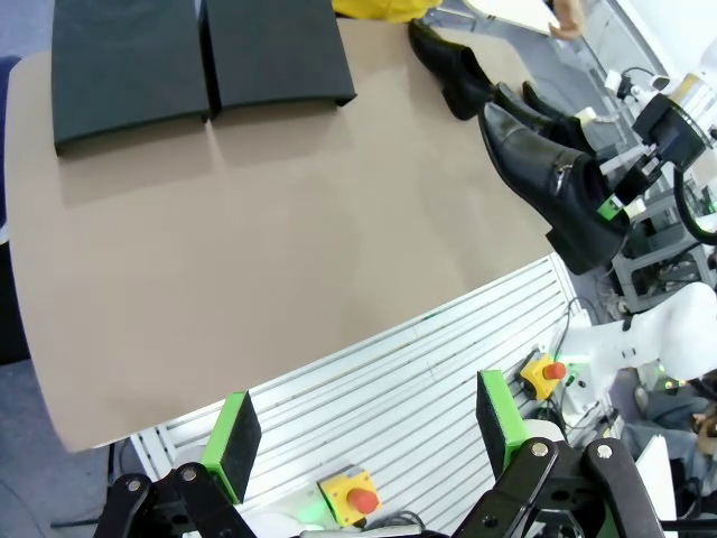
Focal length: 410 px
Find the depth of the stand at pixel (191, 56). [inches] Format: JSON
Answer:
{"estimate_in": 18.2}
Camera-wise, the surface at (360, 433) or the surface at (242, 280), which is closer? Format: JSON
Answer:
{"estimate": "surface at (242, 280)"}
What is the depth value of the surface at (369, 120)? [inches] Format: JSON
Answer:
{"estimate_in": 26.4}
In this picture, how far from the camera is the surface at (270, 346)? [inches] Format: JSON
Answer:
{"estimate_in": 19.8}
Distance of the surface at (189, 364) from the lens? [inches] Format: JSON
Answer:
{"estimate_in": 17.8}
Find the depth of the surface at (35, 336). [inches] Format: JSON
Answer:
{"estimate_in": 14.7}
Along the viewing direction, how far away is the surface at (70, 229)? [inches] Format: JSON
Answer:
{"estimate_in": 16.6}
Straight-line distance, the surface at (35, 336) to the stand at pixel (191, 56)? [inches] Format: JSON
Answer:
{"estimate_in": 16.2}
